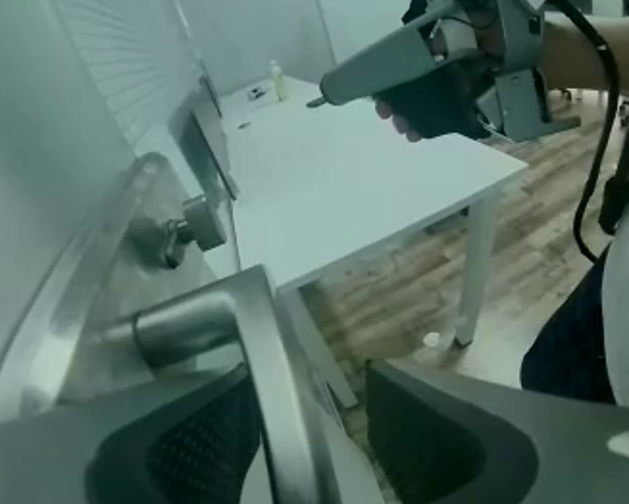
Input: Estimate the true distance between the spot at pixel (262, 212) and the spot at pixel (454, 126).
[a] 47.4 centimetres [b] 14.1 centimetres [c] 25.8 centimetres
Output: a
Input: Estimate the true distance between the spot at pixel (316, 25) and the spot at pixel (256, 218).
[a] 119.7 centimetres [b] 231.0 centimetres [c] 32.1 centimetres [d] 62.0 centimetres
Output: b
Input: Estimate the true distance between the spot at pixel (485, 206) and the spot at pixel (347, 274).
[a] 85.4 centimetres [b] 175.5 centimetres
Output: a
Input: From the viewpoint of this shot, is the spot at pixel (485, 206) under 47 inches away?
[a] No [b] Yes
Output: b
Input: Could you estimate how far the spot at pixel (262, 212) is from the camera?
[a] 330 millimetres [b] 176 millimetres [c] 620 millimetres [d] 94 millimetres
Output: c
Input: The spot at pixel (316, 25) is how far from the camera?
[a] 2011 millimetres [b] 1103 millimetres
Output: a
